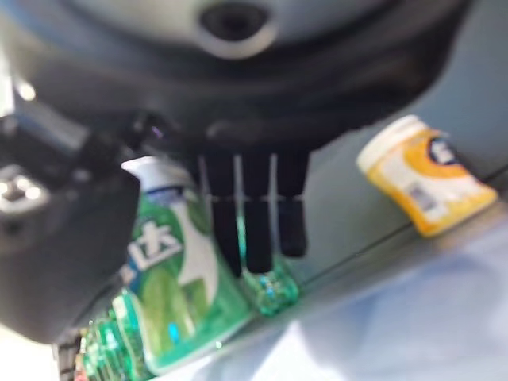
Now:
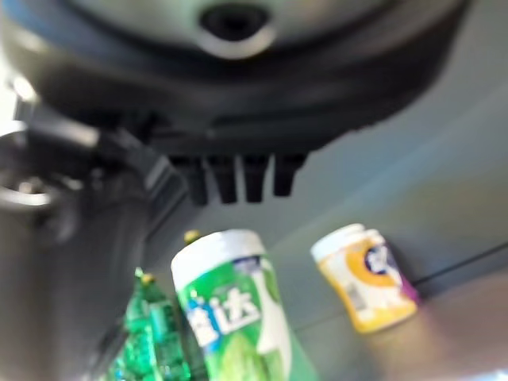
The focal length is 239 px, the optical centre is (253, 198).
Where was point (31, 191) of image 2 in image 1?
moved
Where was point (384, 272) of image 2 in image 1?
[454, 162]
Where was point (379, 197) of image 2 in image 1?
[426, 99]
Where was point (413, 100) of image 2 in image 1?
on the gripper
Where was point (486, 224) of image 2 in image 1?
out of view
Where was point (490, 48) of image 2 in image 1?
out of view
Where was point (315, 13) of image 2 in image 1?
on the gripper
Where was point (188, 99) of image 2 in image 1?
on the gripper
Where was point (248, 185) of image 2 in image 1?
on the gripper
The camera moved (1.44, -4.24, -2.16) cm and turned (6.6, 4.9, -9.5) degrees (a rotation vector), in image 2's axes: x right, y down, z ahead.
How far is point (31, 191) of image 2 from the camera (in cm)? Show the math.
In image 1: it moved, so can't triangulate
Depth ~ 6.0 cm
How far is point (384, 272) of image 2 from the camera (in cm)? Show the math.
In image 1: (454, 162)
Lens distortion: small
Without the rotation = (454, 162) rotated by (-6.6, -4.9, 9.5) degrees = (422, 221)
Disparity in y = 221 - 272 = -51 px
Pixels from centre = 221 - 198 = 23 px
Depth = (focal length * move down - pixels from centre * move ahead) / disparity = (239 * (-4.24) - 23 * (-2.16)) / (-51) = (-1013.36 - (-49.68)) / (-51) = -963.68 / (-51) = 18.9 cm
